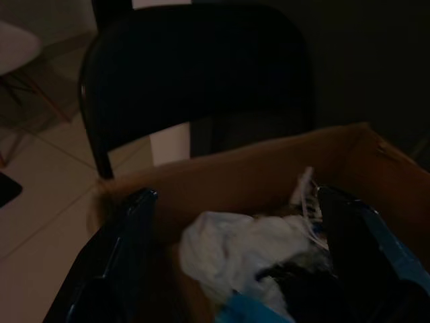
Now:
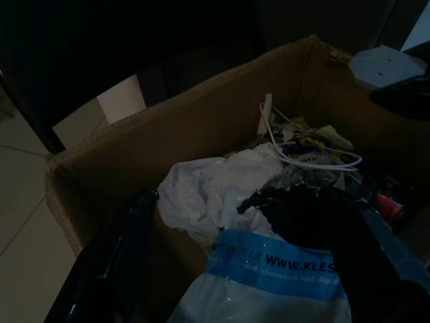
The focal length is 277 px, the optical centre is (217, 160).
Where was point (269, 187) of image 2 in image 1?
[291, 261]
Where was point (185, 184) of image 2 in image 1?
[210, 236]
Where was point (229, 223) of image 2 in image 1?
[243, 287]
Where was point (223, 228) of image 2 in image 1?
[236, 291]
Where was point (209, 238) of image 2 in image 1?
[220, 297]
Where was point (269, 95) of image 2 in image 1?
[310, 168]
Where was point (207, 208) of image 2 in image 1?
[225, 266]
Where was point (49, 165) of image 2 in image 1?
[98, 189]
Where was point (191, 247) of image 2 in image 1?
[199, 299]
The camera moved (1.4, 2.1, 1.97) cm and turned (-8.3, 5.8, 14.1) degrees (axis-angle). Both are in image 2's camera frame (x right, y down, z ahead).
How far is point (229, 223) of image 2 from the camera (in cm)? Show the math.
Match in image 1: (243, 287)
Lens distortion: small
Without the rotation = (243, 287) rotated by (8.3, -5.8, -14.1) degrees = (238, 235)
Parallax in y = 235 - 223 = 12 px
Pixels from centre = 235 - 160 = 75 px
Depth = (focal length · move down - pixels from centre · move ahead) / parallax = (277 · 2.1 - 75 · 1.97) / 12 = (581.7 - 147.75) / 12 = 433.95 / 12 = 36.2 cm
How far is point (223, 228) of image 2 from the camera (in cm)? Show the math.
Match in image 1: (236, 291)
Lens distortion: small
Without the rotation = (236, 291) rotated by (8.3, -5.8, -14.1) degrees = (233, 240)
Parallax in y = 240 - 228 = 12 px
Pixels from centre = 240 - 160 = 80 px
Depth = (focal length · move down - pixels from centre · move ahead) / parallax = (277 · 2.1 - 80 · 1.97) / 12 = (581.7 - 157.6) / 12 = 424.1 / 12 = 35.3 cm
